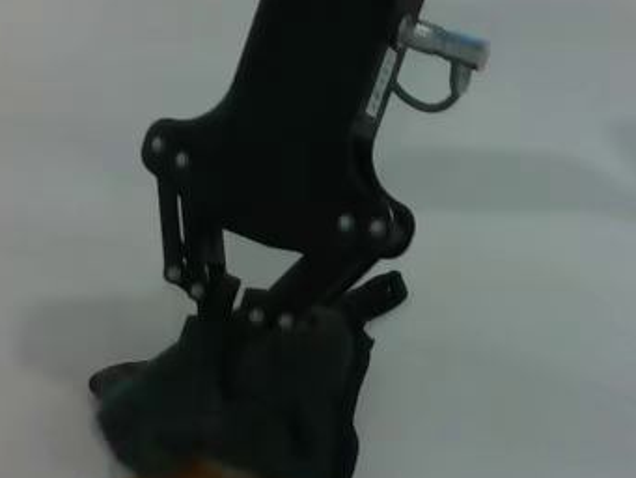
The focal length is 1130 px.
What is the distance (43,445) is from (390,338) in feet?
0.482

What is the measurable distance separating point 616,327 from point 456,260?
0.079m

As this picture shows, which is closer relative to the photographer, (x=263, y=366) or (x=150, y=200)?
(x=263, y=366)

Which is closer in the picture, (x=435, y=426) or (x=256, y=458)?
(x=256, y=458)

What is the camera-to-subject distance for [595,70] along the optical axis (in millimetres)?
716

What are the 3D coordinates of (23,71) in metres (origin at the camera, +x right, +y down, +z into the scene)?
(-0.168, -0.095, 0.658)

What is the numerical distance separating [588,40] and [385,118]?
189mm

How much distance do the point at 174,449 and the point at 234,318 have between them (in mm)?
49

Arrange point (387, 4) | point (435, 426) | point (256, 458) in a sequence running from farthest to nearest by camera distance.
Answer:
1. point (435, 426)
2. point (256, 458)
3. point (387, 4)

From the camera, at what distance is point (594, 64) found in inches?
28.41

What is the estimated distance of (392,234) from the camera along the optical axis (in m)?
0.340

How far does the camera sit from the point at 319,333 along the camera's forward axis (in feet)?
1.175

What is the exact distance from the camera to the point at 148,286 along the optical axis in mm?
488

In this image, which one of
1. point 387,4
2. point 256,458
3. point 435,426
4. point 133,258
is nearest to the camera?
point 387,4

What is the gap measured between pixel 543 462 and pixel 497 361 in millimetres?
58

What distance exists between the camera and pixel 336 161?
33.4 centimetres

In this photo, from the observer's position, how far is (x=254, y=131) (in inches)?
13.39

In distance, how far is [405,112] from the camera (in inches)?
25.50

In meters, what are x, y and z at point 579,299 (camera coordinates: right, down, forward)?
(0.115, 0.027, 0.501)

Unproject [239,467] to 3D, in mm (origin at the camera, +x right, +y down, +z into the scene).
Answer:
(-27, 78, 382)

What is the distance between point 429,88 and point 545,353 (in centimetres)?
25.3

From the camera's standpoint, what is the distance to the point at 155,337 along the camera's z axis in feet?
1.508
